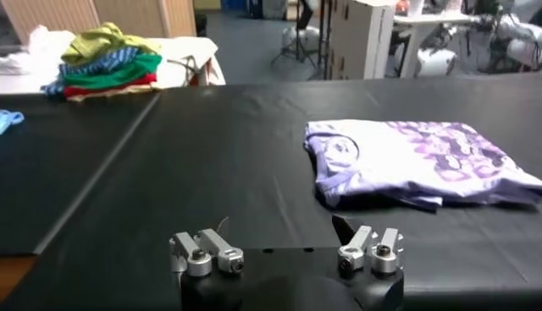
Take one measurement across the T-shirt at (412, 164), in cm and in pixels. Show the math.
Physical size ~ 28.7 cm
Endpoints: (316, 162), (519, 167)
Apparent size = sqrt((519 - 316)**2 + (167 - 162)**2) = 203 px
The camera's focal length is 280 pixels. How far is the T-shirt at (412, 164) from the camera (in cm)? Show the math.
Depth = focal length * physical size / apparent size = 280 * 28.7 / 203 = 39.6 cm
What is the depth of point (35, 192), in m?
0.415
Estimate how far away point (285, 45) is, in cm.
383.3
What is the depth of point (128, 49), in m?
0.762
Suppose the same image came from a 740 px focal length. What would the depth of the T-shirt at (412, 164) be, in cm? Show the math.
Depth = focal length * physical size / apparent size = 740 * 28.7 / 203 = 104.6 cm
